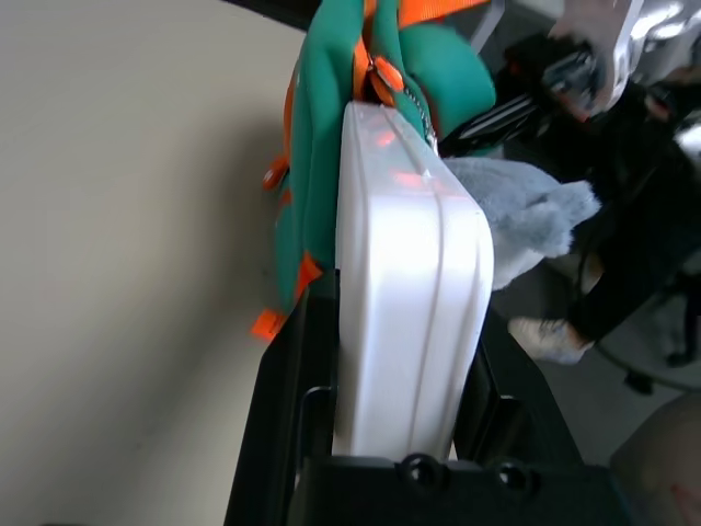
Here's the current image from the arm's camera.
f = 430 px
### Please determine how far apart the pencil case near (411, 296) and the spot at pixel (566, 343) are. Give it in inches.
My estimate is 50.5 inches.

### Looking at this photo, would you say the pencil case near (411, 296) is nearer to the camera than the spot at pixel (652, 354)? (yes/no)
yes

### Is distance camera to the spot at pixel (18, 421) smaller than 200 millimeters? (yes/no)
no

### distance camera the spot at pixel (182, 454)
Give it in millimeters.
I'd say 303 millimeters.

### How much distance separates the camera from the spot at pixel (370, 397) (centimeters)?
About 8.9 centimeters from the camera.

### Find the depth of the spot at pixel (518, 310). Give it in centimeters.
Approximately 129.7 centimeters.

